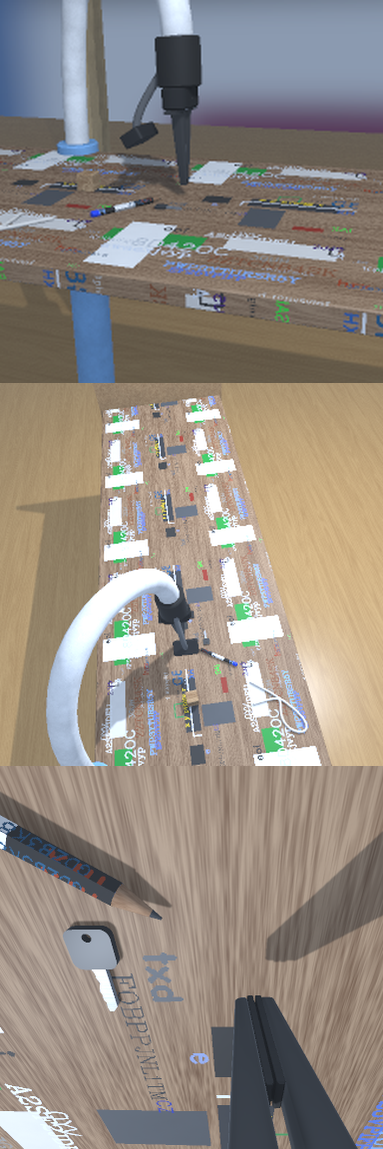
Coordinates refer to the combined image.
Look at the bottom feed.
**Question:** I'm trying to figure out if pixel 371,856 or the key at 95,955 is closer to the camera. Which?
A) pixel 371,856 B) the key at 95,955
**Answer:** A) pixel 371,856

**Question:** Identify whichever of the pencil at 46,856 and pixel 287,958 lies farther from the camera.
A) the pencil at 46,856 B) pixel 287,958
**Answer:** B) pixel 287,958

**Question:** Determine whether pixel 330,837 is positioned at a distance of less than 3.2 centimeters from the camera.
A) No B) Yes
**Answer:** A) No

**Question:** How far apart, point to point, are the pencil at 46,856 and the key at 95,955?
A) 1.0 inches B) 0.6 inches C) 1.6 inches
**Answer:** C) 1.6 inches

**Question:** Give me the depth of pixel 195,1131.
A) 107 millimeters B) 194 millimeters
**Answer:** B) 194 millimeters

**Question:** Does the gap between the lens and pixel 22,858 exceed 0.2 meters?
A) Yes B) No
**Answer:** B) No

